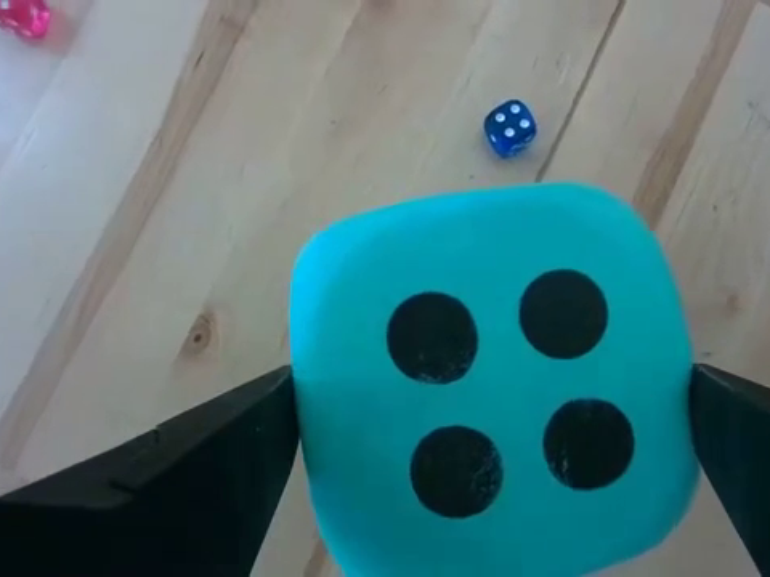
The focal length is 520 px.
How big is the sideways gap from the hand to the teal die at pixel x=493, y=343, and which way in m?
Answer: left by 0.001 m
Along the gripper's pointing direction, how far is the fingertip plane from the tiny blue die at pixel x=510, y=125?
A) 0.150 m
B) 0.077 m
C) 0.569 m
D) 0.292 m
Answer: B
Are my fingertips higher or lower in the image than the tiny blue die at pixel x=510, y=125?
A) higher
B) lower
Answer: B
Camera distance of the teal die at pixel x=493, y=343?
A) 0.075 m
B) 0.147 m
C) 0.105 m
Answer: C
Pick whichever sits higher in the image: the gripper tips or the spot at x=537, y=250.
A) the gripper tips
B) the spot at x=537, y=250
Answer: B
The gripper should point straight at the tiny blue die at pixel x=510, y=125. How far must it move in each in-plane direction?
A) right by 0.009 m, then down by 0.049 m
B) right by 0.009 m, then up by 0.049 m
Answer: B
